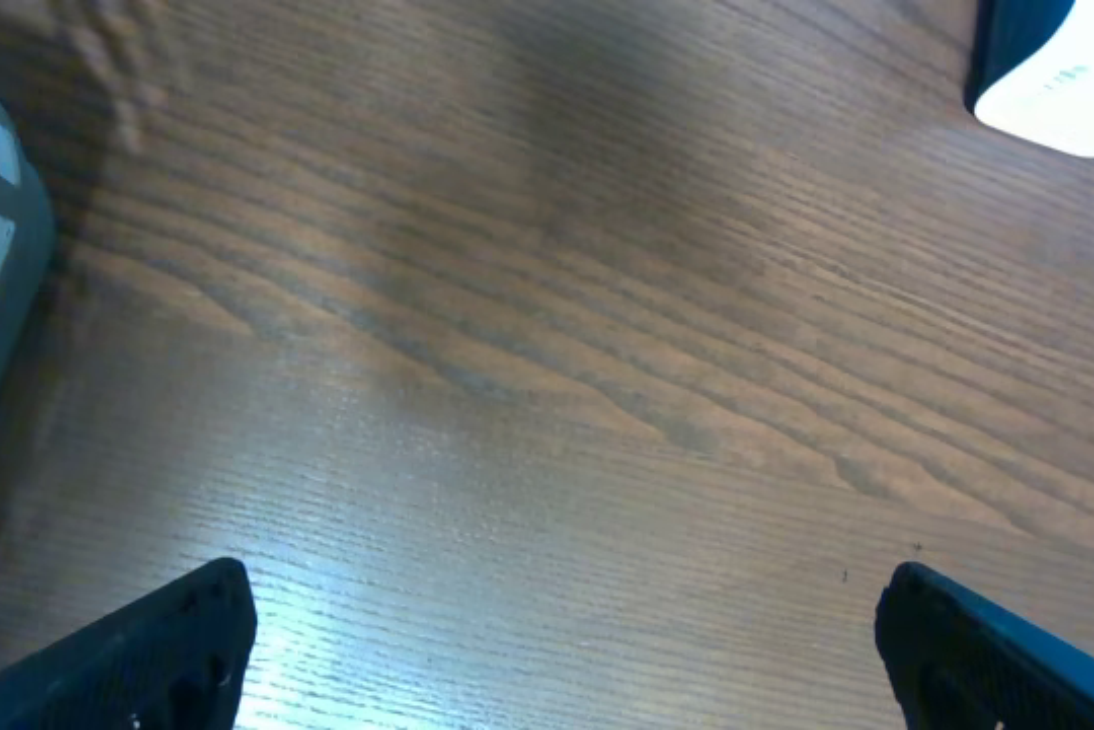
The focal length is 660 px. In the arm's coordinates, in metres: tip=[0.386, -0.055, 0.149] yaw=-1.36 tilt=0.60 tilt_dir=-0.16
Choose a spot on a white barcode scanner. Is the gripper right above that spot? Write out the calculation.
White barcode scanner: pixel (1086, 84)
Going straight down, the gripper lands at: (457, 493)
Gap right in the picture ≈ 0.257 m
Gap up in the picture ≈ 0.173 m
Picture right, in the arm's axes = (cos(yaw), sin(yaw)) = (cos(-1.36), sin(-1.36)) = (0.209, -0.978)
Picture up, in the arm's axes = (-sin(yaw), cos(yaw)) = (0.978, 0.209)
Move = gap right × picture right + gap up × picture up = 0.257 × (0.209, -0.978) + 0.173 × (0.978, 0.209) = (0.223, -0.215) m
New position = tip + move = (0.386, -0.055) + (0.223, -0.215) = (0.609, -0.270) m
Distance to move = √(0.223² + (-0.215)²) = 0.310 m
Lined up (within 0.02 m)? 0.310 ≥ 0.02, so no
